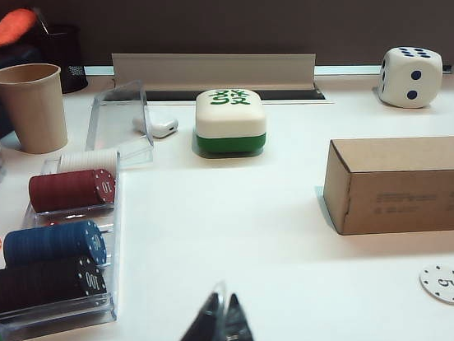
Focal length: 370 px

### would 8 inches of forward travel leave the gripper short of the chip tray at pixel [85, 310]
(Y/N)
N

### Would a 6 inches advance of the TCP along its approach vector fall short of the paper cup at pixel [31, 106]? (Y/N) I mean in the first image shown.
Y

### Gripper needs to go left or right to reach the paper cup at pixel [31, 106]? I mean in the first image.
left

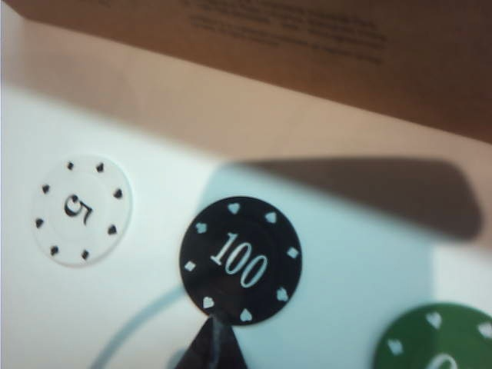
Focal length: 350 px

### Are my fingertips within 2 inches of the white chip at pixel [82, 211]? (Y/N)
N

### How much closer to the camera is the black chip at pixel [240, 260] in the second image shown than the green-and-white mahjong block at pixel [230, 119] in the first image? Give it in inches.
12.8 inches

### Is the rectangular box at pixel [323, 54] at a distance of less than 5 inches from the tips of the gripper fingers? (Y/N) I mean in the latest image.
Y

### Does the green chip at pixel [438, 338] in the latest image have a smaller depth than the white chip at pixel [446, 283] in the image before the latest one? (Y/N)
Y

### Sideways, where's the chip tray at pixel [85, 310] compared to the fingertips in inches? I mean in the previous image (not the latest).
4.2 inches to the left

